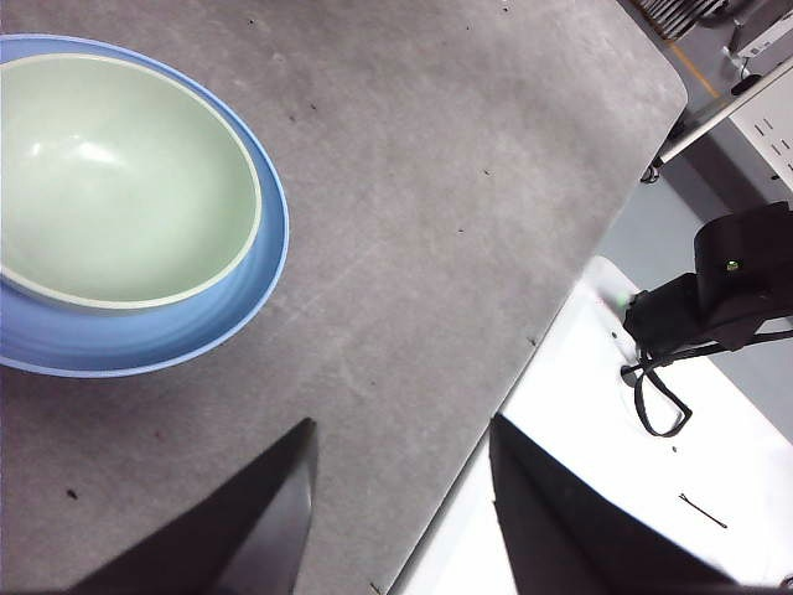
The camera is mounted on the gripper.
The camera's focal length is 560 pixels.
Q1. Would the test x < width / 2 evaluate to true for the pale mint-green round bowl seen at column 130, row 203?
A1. yes

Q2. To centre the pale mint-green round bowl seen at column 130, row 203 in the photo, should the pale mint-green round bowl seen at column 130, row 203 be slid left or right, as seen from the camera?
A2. right

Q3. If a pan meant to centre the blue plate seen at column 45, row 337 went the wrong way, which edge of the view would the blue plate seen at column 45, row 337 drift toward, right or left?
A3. left

